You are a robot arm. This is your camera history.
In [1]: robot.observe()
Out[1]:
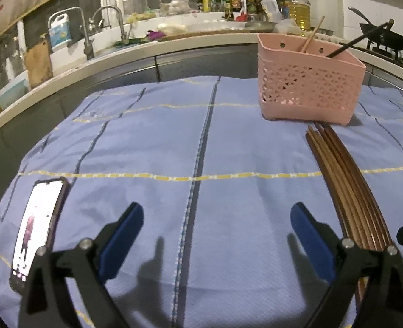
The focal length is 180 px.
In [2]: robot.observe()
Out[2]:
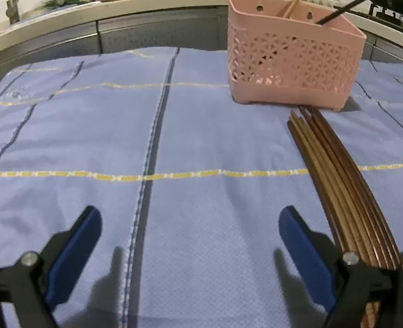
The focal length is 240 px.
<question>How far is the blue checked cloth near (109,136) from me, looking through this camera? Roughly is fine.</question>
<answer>8 in</answer>
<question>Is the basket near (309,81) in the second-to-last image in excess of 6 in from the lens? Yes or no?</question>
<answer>yes</answer>
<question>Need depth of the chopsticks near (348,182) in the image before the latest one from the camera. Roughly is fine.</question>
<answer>6 in</answer>
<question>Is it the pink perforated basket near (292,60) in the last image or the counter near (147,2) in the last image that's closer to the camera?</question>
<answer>the pink perforated basket</answer>
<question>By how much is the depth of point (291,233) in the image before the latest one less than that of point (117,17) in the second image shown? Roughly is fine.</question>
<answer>15 in</answer>
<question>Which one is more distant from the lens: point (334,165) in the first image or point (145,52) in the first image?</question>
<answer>point (145,52) in the first image</answer>
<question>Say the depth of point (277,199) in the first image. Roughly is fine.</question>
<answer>6 in</answer>
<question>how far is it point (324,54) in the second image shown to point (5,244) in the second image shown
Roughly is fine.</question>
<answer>13 in</answer>
